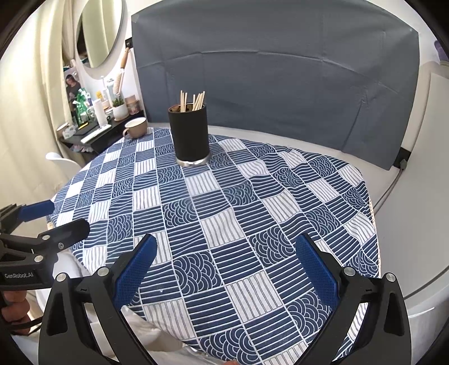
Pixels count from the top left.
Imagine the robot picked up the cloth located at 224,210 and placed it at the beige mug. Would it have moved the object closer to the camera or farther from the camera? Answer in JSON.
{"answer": "farther"}

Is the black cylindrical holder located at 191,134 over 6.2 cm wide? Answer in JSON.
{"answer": true}

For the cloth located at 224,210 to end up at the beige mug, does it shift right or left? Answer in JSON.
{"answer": "left"}

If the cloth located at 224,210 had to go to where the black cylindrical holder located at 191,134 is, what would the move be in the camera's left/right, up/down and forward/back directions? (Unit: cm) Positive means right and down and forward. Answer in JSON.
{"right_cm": -8.9, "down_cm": -19.0, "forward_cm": 7.3}

